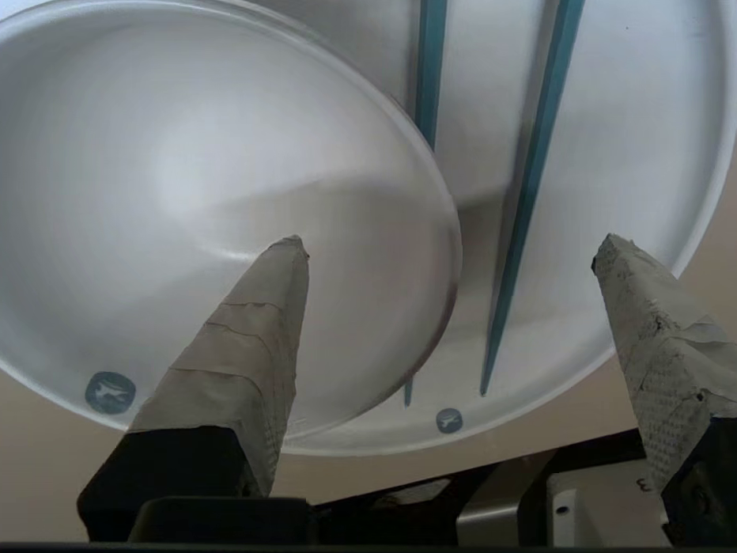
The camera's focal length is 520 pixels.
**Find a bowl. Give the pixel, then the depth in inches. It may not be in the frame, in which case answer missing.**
(x=137, y=191), 6.9 in

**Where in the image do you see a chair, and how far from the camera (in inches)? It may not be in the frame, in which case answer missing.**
missing

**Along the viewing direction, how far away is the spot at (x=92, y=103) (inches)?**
Looks like 6.0 in.

